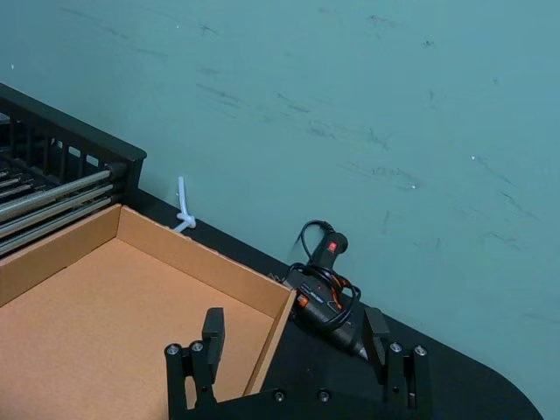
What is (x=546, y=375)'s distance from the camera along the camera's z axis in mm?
398

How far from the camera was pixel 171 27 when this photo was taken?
386 mm

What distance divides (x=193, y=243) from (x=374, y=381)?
21.5 centimetres

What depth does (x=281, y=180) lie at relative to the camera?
40.9 cm

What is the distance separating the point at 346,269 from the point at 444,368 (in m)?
0.147

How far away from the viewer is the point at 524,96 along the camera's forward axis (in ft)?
1.029

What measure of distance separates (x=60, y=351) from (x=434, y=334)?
1.276 feet

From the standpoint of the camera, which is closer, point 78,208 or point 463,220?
point 78,208

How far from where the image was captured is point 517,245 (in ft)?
1.179

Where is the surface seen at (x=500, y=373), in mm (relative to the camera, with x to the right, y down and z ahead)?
(264, 191, 411)

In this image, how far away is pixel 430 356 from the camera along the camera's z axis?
37.9 cm

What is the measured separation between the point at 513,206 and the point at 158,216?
396 millimetres

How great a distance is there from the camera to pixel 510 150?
33.2cm

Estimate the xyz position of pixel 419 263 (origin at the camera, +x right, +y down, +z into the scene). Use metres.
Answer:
(0.158, 0.056, 0.395)

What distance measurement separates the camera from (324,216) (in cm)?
40.9

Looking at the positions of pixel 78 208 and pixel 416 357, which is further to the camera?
pixel 78 208

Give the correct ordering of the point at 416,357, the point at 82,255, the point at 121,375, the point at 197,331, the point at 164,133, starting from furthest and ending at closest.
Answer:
the point at 164,133 → the point at 82,255 → the point at 197,331 → the point at 121,375 → the point at 416,357

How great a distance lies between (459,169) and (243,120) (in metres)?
0.239

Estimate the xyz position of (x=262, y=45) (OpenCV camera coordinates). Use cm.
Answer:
(-2.0, -18.1, 36.4)

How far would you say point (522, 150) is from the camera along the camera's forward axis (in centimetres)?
32.9

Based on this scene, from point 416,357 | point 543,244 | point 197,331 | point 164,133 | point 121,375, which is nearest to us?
point 416,357

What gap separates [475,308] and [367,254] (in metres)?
0.138

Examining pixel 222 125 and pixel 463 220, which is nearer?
pixel 463 220
